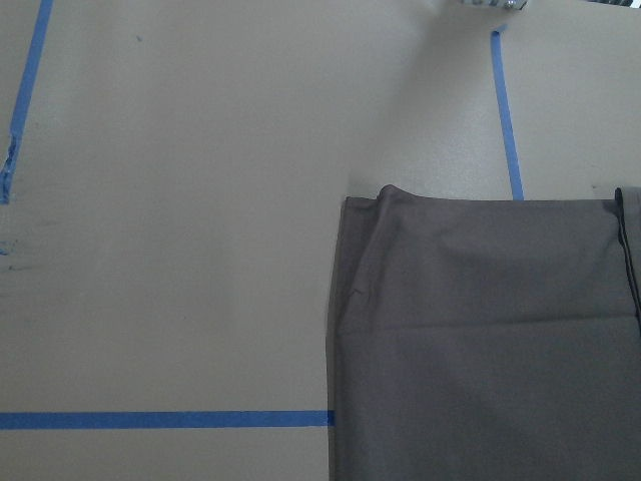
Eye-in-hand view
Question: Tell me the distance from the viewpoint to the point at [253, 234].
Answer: 0.349 meters

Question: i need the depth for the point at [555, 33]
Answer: 0.458 meters

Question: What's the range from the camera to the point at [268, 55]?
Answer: 0.402 meters

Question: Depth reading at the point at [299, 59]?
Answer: 0.405 meters

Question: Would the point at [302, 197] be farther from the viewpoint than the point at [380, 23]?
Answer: no

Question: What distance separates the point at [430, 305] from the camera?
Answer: 0.347 meters

